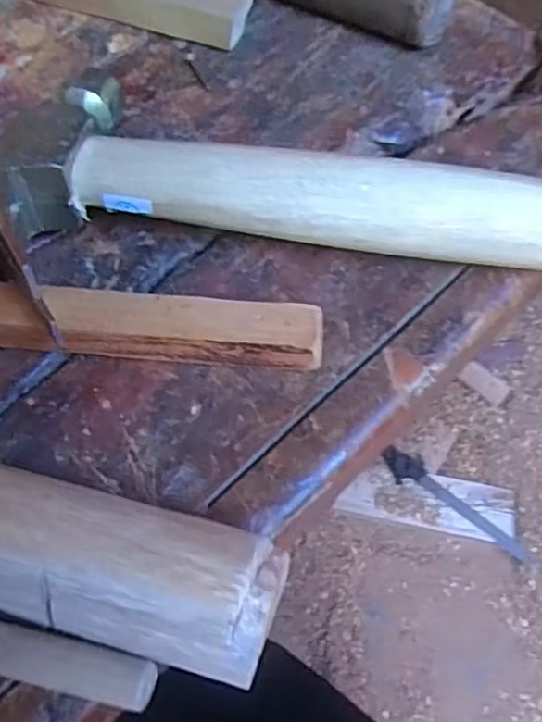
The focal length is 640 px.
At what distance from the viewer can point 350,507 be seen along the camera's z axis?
1.070 meters

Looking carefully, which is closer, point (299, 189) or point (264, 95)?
point (299, 189)

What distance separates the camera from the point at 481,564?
1.065m

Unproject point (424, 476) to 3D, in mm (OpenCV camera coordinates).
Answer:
(262, 196, 1096)

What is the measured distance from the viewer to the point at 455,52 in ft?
0.954

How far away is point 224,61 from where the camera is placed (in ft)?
0.970

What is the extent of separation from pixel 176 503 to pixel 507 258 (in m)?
0.133

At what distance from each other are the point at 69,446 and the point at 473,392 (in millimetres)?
1087

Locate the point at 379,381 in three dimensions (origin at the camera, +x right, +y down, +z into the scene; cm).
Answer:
(3.5, 0.7, 21.0)

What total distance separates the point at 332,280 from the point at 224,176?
52mm

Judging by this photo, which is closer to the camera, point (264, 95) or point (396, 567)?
point (264, 95)

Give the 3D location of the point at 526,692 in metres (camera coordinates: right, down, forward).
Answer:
(0.384, 0.499, 0.971)

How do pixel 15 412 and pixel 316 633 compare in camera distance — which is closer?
pixel 15 412

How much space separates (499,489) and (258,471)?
3.275ft

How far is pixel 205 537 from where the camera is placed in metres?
0.168

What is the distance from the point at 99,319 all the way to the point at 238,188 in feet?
0.208

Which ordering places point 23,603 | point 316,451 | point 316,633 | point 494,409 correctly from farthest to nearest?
point 494,409
point 316,633
point 316,451
point 23,603

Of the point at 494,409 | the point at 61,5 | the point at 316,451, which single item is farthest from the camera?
the point at 494,409

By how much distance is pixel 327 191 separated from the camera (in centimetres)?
21.4

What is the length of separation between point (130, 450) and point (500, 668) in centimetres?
98.6

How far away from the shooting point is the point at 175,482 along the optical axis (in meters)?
0.197

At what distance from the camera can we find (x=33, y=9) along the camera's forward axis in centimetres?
32.6

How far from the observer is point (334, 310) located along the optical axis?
22.4cm
